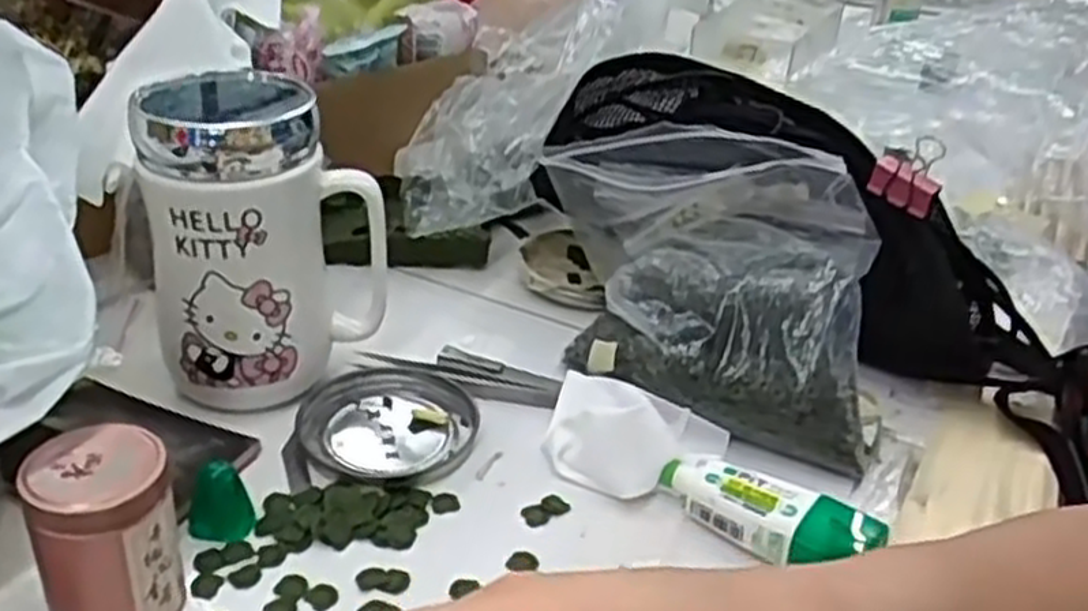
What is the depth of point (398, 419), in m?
0.449
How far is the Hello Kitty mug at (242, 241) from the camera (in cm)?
45.3
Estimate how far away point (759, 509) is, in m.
0.391
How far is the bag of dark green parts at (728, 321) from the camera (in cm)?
48.5
